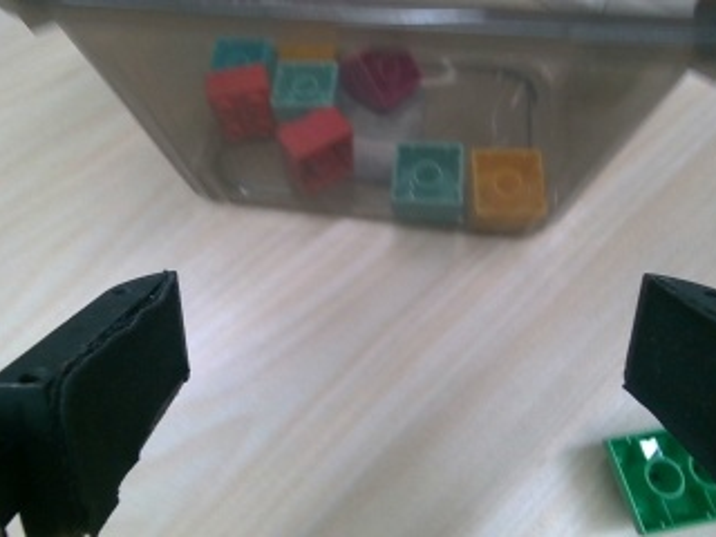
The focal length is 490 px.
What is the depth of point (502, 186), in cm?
20.2
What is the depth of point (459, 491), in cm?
19.0
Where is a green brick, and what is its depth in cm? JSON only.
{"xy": [674, 497], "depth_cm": 16.9}
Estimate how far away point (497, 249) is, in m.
0.238
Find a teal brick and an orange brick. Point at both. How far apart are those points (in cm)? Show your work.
Teal brick: at (430, 162), depth ≈ 19.4 cm
Orange brick: at (509, 184), depth ≈ 20.0 cm
Offset in the image plane ≈ 3.4 cm
Depth offset = 20.0 - 19.4 = 0.6 cm
Straight-line distance = √(offset in the image plane² + depth offset²) = √(3.4² + 0.6²) = 3.5 cm
